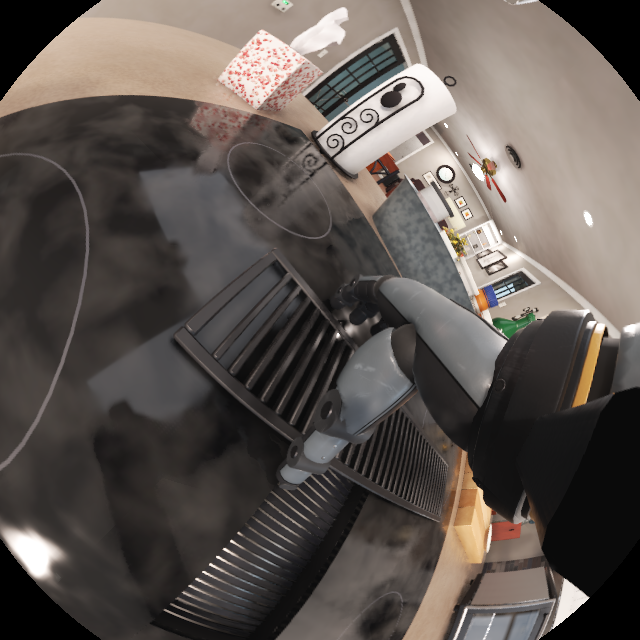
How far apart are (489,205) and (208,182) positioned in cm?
694.6

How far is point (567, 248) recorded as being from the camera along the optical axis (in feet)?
4.957

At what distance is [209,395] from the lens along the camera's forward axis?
111mm

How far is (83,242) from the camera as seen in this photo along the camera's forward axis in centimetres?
7.5

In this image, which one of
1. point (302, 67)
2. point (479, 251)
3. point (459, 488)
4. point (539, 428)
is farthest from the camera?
point (479, 251)

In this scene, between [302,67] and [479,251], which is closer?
[302,67]

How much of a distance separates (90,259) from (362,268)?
28.7 cm

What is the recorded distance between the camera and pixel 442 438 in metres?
0.334

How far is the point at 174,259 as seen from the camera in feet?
0.392

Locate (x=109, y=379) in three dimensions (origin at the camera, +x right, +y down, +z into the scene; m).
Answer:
(-0.098, 0.028, 0.075)

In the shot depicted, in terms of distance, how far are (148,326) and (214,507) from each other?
0.332ft

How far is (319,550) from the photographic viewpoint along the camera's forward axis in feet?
0.416

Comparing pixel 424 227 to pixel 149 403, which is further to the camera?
pixel 424 227

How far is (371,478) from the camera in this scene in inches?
6.56

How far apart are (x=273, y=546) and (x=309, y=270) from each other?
23.6cm

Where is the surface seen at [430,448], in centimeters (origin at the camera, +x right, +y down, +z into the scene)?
(15.7, 18.3, 27.2)

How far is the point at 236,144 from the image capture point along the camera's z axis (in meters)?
0.199

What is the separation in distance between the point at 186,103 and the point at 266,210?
0.192 m

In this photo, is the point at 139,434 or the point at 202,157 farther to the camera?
the point at 202,157

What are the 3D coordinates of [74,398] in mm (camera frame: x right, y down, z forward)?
(-109, 35, 58)

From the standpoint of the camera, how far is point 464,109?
79.24 inches

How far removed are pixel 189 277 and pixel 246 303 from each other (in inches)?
1.66

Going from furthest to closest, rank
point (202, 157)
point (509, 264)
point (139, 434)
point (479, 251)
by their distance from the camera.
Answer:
point (479, 251) > point (509, 264) > point (202, 157) > point (139, 434)
